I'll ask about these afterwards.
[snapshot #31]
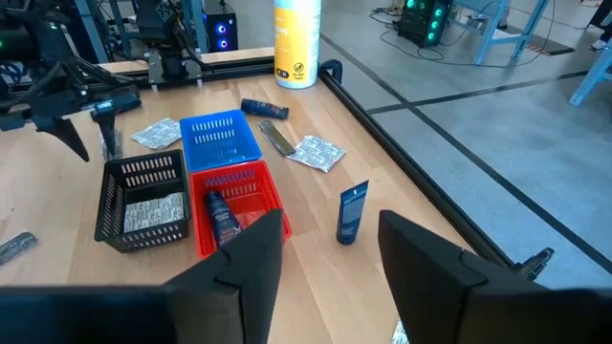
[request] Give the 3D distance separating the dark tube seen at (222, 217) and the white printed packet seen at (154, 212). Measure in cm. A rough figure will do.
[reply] 11 centimeters
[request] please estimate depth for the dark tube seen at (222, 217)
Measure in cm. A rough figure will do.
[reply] 43 centimeters
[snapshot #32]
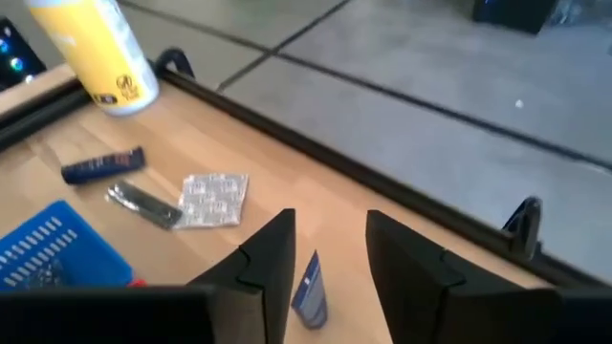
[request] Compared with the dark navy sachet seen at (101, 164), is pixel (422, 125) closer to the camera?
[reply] no
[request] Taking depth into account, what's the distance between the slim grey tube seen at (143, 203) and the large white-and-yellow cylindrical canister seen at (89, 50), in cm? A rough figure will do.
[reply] 24 centimeters
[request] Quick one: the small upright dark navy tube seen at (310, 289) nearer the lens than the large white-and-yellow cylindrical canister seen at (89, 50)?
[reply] yes
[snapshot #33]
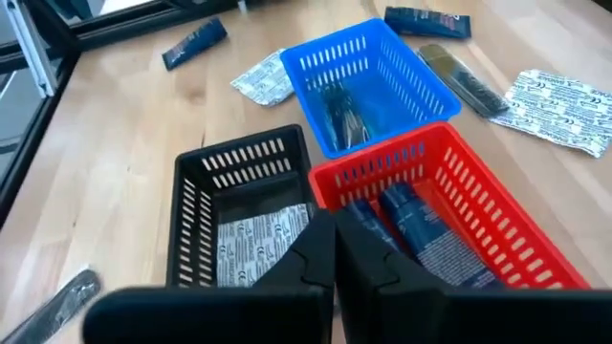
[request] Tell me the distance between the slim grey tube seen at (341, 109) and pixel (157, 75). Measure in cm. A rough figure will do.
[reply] 28 centimeters
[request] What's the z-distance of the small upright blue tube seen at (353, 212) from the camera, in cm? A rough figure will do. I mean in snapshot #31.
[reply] 40 centimeters
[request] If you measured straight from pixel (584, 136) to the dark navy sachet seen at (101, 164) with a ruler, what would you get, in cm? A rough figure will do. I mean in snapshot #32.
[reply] 203 centimeters
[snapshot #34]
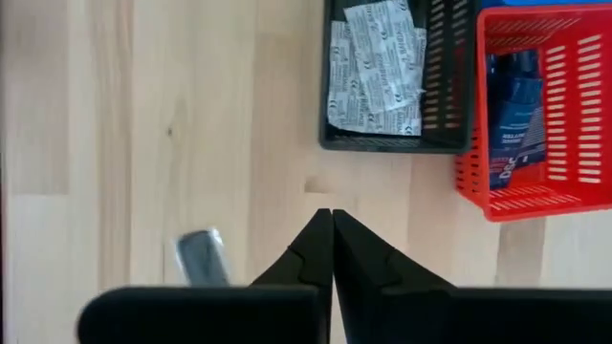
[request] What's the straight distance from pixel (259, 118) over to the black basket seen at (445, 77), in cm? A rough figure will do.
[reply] 15 centimeters
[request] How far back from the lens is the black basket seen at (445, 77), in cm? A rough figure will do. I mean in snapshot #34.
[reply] 24 centimeters
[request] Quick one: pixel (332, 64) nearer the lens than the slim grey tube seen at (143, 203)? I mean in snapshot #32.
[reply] no
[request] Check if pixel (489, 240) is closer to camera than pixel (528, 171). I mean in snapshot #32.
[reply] yes
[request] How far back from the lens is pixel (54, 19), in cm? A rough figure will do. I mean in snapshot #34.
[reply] 23 centimeters
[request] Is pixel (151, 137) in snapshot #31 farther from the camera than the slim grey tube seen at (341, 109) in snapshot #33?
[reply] yes
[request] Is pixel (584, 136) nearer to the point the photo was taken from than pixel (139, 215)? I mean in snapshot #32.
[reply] no
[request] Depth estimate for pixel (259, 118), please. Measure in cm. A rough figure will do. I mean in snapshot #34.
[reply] 26 centimeters
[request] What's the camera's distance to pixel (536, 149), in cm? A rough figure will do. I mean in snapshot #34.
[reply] 27 centimeters
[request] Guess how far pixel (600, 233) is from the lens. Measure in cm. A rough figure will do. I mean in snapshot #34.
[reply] 30 centimeters
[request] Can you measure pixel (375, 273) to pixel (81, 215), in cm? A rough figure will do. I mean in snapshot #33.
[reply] 36 centimeters
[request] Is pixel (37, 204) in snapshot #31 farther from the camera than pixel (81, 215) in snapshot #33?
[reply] yes
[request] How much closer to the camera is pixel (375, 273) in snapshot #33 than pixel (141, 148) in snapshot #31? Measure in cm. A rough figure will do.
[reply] 52 centimeters
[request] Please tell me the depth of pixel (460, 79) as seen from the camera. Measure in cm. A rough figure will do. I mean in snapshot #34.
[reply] 23 centimeters
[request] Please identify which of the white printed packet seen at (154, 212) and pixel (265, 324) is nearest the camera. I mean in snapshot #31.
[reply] pixel (265, 324)
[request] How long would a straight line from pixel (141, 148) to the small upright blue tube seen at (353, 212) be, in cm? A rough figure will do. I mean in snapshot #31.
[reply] 42 centimeters
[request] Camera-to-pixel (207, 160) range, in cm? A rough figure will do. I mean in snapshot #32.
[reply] 46 centimeters
